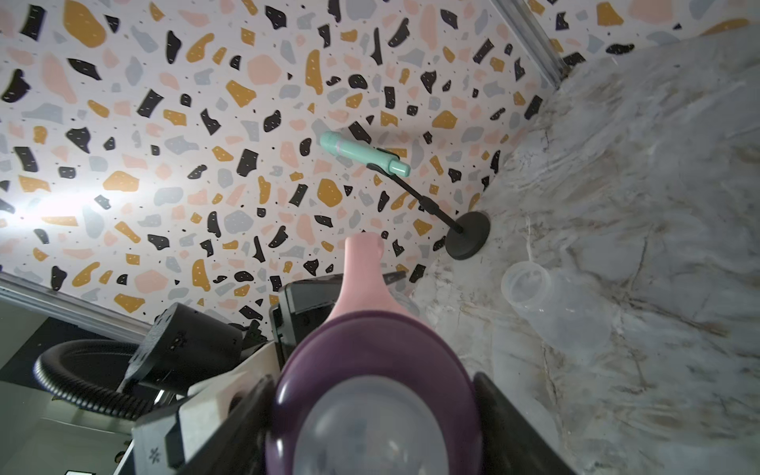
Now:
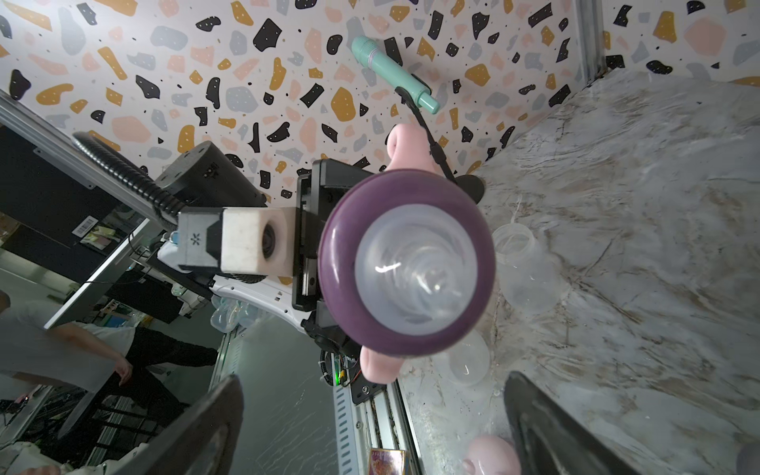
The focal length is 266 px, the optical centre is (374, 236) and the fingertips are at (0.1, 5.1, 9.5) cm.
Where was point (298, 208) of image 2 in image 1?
[277, 343]
